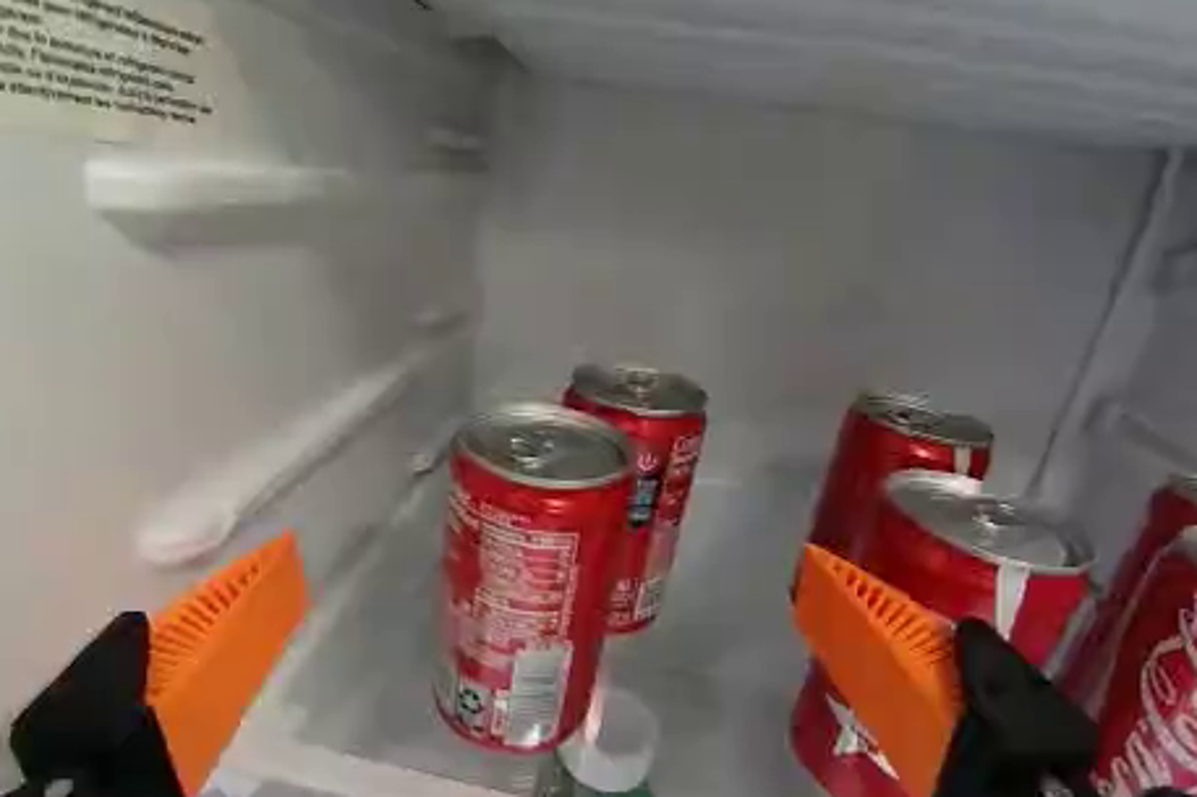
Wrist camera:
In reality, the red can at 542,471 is 4.9 centimeters wide.
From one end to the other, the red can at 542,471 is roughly 10.9 centimeters.
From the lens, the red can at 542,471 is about 17.5 centimeters away.
